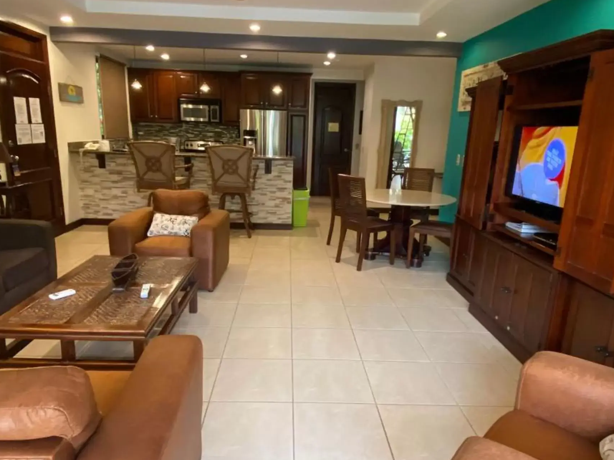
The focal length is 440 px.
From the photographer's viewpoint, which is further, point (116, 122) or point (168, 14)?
point (116, 122)

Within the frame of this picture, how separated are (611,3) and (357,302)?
2676mm

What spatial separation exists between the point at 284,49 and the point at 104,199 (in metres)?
3.07

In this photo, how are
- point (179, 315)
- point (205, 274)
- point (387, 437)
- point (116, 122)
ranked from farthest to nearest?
point (116, 122)
point (205, 274)
point (179, 315)
point (387, 437)

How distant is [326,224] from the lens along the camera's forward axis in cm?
650

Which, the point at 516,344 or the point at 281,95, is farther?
the point at 281,95

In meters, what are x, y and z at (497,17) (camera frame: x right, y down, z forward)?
(1.76, -1.97, 4.18)

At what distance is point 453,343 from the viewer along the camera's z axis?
2.98m

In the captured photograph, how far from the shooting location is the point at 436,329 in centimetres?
319

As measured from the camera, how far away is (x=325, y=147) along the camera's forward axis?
8.57 m

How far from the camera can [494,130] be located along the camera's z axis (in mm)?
3285

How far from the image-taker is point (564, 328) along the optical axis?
99.1 inches

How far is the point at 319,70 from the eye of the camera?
7.96 metres

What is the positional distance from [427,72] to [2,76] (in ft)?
17.9

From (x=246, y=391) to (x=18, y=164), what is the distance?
3.75 metres

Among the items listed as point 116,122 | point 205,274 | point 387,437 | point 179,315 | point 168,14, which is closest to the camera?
point 387,437

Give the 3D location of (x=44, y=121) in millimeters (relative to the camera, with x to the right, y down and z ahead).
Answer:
(-3044, -1245, 5077)

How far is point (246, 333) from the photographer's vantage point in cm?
298

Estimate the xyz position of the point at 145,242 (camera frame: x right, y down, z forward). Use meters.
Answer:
(-1.32, 0.11, 3.56)

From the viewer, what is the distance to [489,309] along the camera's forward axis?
3.20 m

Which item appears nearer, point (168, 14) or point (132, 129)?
point (168, 14)

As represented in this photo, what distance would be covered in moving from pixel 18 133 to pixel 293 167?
367cm

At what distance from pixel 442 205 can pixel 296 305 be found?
2.32 m
